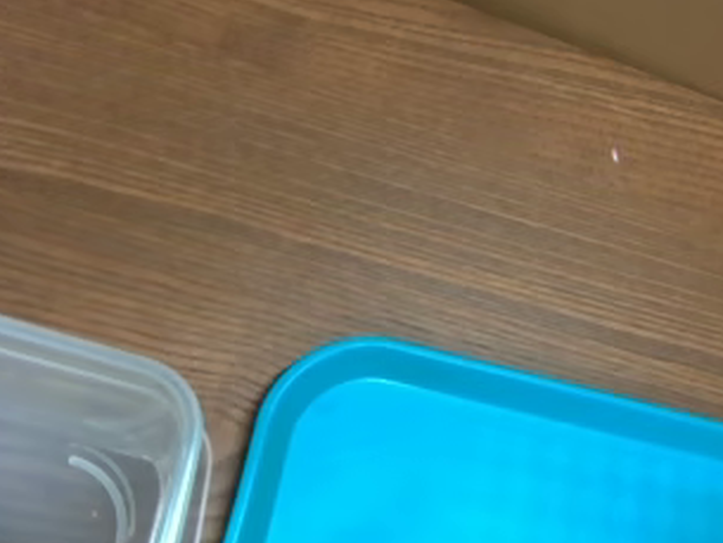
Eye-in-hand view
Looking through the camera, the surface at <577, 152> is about 40 cm away.
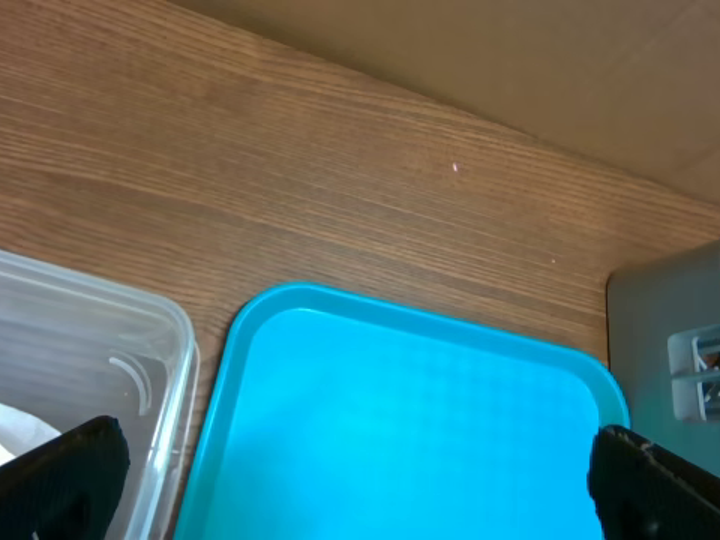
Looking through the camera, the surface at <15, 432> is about 24 cm away.
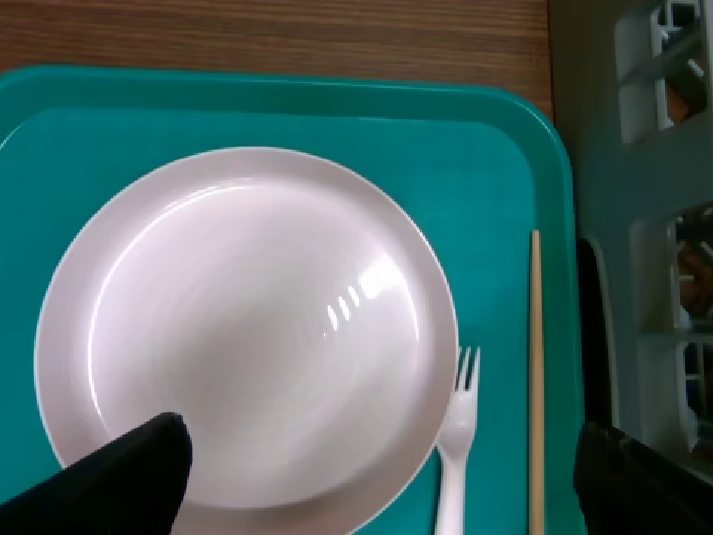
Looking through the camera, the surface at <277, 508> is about 23 cm away.
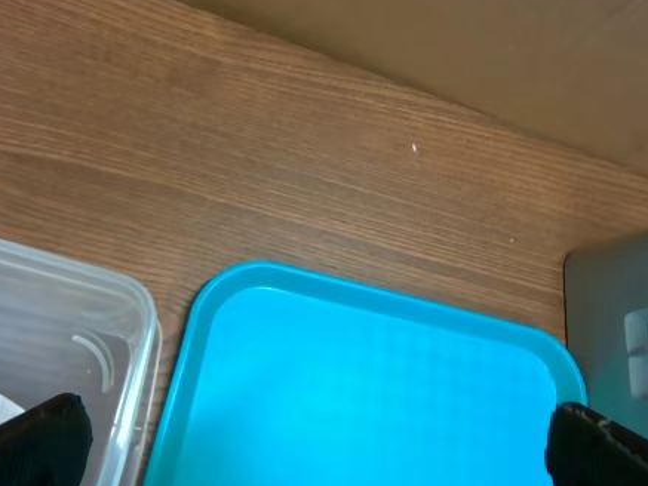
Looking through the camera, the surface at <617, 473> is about 7 cm away.
